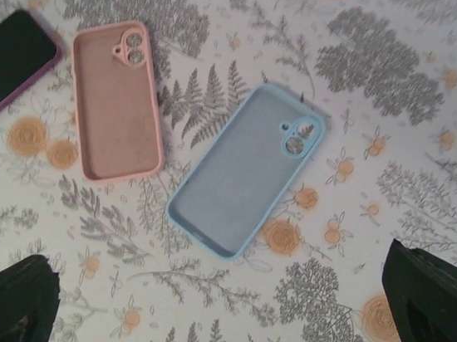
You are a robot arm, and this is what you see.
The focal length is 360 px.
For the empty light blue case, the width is 7.6 cm.
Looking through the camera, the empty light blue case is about 32.0 cm away.
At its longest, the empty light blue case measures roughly 15.4 cm.
